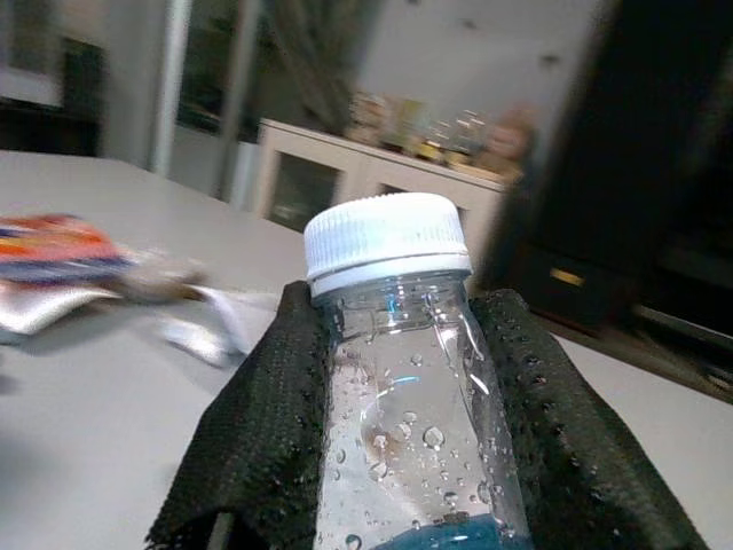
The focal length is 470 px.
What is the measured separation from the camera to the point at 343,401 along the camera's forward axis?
0.269ft

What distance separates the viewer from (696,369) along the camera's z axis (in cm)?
93.1

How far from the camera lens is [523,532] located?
6.9cm

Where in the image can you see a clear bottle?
(407, 425)

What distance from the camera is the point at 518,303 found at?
0.304 ft

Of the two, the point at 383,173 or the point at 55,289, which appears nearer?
the point at 55,289

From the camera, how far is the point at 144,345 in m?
0.380

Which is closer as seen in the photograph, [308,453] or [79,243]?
[308,453]

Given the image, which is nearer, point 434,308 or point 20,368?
point 434,308

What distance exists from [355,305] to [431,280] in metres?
0.015

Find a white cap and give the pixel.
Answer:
(388, 240)

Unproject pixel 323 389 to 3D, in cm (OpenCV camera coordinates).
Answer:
(-0.7, 2.0, 7.7)

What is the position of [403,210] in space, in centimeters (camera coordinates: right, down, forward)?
(0.7, -1.1, 8.3)

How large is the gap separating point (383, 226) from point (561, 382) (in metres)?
0.038

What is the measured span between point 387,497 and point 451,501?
1.0 centimetres

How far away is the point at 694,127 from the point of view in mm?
881

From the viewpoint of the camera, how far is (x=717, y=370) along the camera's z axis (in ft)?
3.087

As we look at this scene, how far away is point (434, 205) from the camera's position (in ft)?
0.282

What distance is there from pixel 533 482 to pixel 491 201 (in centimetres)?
99.5
